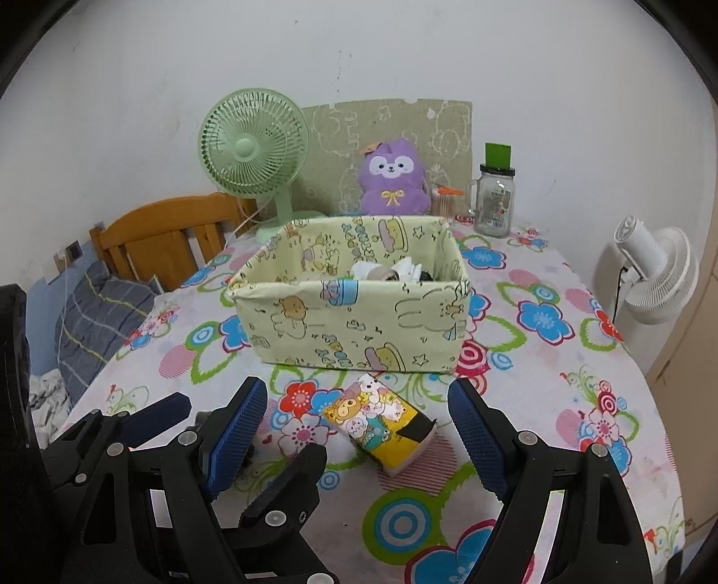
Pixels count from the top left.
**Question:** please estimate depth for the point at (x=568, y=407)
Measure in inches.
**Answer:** Close to 7.4 inches.

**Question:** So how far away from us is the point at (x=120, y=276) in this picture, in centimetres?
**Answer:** Depth: 93.8 centimetres.

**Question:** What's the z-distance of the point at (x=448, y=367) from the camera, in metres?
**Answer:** Depth: 0.234 metres.

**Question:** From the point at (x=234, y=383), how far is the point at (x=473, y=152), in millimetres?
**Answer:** ~653 millimetres

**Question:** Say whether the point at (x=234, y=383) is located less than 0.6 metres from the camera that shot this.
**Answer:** yes

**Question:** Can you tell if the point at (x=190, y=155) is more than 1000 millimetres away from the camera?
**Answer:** no

